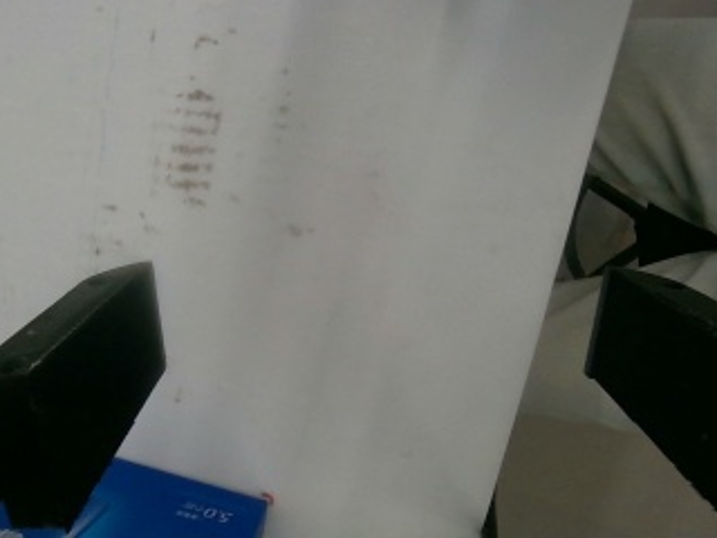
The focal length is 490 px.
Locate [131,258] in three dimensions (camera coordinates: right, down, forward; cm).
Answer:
(-15.3, -0.7, 31.7)

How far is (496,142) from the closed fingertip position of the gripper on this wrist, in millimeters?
215

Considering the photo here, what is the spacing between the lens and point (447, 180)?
0.984 feet

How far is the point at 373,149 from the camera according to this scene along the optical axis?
29.9 centimetres

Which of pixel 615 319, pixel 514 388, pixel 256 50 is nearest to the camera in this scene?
pixel 615 319

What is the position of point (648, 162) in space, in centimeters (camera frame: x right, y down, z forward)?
(25.3, -9.3, 44.3)

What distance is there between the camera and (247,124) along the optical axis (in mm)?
301

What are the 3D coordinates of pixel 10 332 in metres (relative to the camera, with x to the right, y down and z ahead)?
(-0.250, 0.046, 0.330)

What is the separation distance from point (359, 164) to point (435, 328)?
0.371ft

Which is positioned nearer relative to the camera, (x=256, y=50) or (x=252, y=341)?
(x=256, y=50)

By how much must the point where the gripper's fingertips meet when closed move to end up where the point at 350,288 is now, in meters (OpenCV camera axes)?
(-0.007, 0.005, 0.198)

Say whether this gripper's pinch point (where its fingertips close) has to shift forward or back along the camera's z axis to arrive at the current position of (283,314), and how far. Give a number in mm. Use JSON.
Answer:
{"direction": "forward", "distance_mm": 202}

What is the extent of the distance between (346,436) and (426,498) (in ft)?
0.225

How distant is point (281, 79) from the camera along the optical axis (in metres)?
0.296

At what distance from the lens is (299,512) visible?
1.098 ft

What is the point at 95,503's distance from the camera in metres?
0.298

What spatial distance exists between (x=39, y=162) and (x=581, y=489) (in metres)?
1.073

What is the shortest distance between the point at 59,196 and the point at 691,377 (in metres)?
0.352

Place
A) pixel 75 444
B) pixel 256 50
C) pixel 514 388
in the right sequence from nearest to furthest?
pixel 75 444, pixel 256 50, pixel 514 388

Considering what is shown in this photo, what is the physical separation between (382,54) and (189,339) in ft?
0.721

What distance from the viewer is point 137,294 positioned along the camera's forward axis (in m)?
0.087

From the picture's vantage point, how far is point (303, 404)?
324 millimetres

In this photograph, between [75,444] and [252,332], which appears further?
[252,332]

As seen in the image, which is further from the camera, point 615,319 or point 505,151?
point 505,151

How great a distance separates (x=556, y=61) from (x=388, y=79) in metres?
0.097

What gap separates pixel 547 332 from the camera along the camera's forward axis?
455mm

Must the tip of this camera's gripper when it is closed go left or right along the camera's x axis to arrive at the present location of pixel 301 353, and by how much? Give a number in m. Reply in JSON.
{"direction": "left", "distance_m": 0.040}
